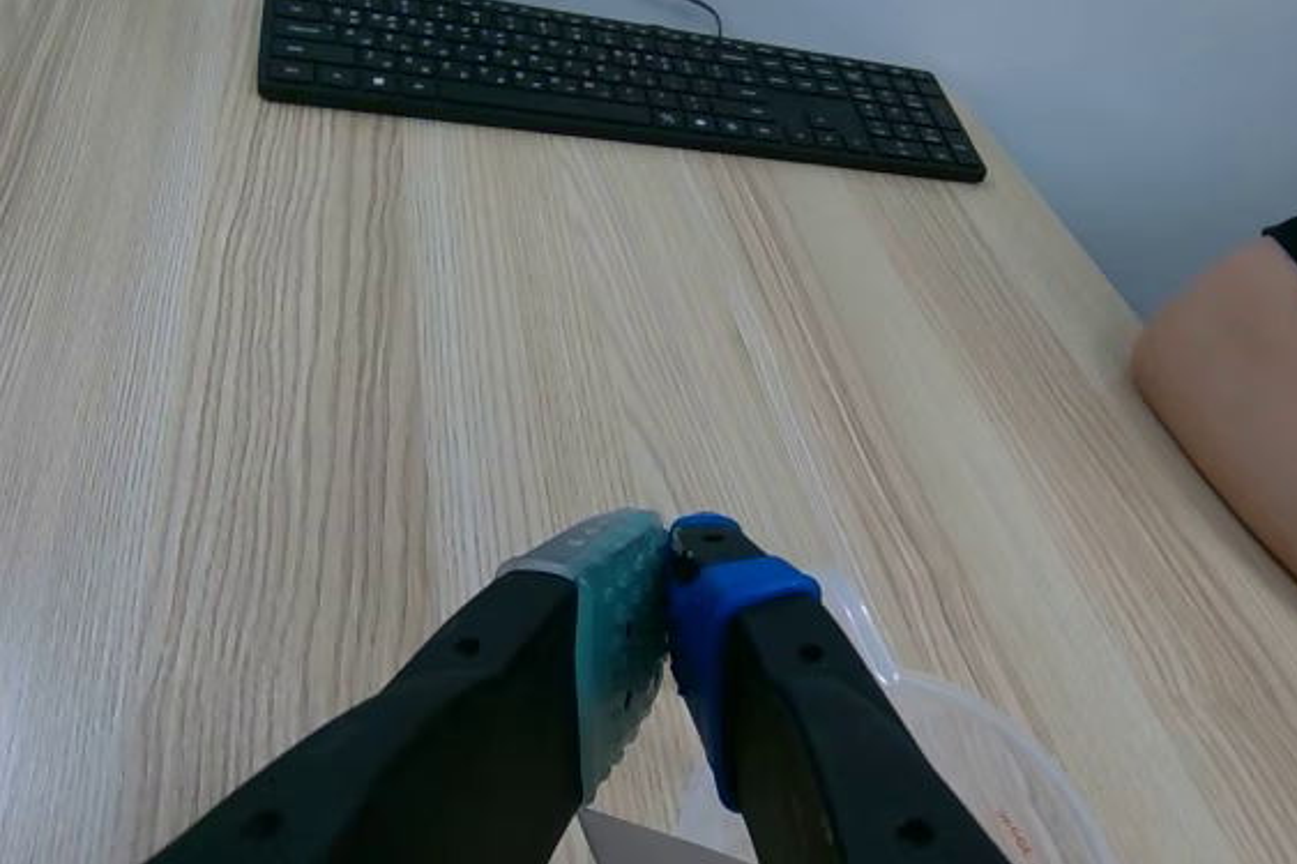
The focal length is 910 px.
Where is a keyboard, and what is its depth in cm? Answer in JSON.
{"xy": [397, 49], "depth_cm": 46.3}
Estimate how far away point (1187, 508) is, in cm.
41.6
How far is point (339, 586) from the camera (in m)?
0.278
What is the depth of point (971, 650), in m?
0.328
